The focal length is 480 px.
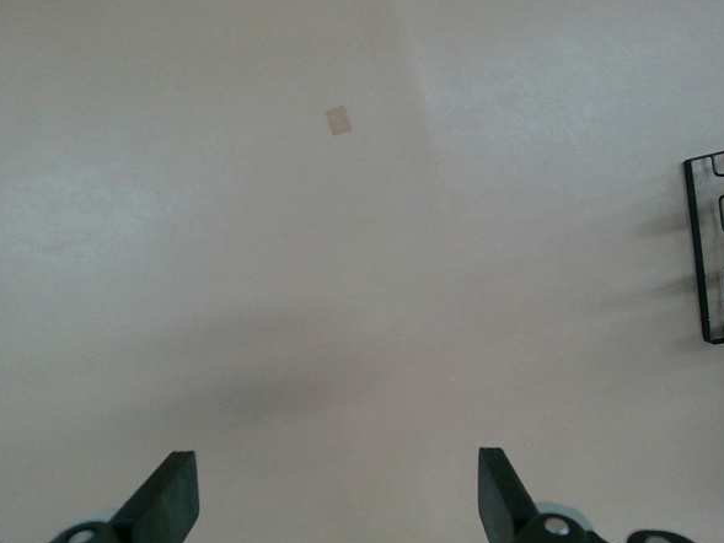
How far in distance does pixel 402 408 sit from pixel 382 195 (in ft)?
0.87

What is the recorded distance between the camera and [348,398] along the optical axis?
1.964 ft

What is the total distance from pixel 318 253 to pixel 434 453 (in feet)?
0.97

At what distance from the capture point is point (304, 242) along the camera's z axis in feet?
1.88

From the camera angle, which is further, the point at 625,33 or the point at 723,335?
the point at 723,335

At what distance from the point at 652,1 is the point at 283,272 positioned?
0.51m

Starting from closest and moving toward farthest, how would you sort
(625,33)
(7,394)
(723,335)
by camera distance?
(625,33), (723,335), (7,394)

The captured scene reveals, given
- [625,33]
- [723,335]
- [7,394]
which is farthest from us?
[7,394]

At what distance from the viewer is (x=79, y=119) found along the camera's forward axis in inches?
22.24

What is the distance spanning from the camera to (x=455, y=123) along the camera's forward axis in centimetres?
54.6

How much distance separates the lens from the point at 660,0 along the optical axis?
0.52m

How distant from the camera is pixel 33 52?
0.56 meters

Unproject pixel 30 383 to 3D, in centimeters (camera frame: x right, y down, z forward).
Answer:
(-42.8, 14.5, 61.5)

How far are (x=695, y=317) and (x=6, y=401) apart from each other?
87.4 centimetres

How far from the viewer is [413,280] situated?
1.883 feet

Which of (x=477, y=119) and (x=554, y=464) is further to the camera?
(x=554, y=464)

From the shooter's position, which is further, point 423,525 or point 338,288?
point 423,525

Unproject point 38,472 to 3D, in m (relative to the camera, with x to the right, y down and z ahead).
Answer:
(-0.430, 0.268, 0.632)

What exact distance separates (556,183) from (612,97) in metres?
0.11

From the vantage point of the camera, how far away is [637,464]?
59.4 centimetres

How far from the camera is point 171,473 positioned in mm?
134

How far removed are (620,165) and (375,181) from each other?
0.28 meters

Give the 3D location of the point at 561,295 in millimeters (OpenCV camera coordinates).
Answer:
(240, 29, 568)
